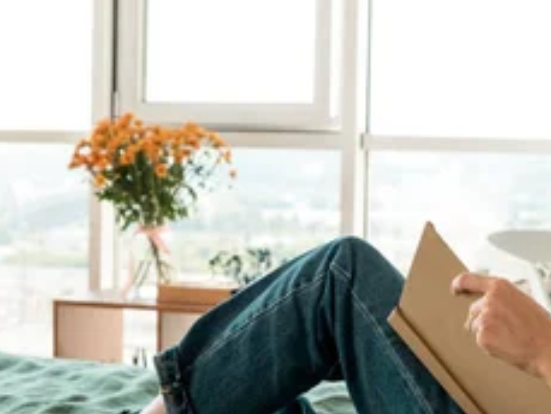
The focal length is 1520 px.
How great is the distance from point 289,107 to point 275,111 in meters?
0.06

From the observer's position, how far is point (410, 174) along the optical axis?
5026 mm

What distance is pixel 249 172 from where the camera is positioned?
5.27m

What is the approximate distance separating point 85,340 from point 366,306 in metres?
2.92

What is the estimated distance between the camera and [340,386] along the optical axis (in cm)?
259

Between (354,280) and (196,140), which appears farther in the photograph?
(196,140)

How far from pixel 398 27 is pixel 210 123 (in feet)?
2.47

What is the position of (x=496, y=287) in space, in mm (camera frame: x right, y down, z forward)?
(224, 82, 1539)

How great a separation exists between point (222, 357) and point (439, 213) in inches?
124

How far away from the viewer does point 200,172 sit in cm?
494

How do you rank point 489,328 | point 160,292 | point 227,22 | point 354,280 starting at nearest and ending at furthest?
point 489,328
point 354,280
point 160,292
point 227,22

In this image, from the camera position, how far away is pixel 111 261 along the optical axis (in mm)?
5443

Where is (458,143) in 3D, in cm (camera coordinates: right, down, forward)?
(58, -20, 487)

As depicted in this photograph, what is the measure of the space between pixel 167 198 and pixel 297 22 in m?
0.94

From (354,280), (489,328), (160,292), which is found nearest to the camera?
(489,328)

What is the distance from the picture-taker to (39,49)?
17.9ft

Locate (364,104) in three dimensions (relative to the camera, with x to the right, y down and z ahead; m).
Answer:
(0.30, -0.34, 5.06)

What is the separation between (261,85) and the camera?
17.1ft

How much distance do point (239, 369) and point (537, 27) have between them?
3098mm

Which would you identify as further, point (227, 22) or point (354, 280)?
point (227, 22)

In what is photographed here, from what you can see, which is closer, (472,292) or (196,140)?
(472,292)

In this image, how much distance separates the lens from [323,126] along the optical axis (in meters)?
5.13

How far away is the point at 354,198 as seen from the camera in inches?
200
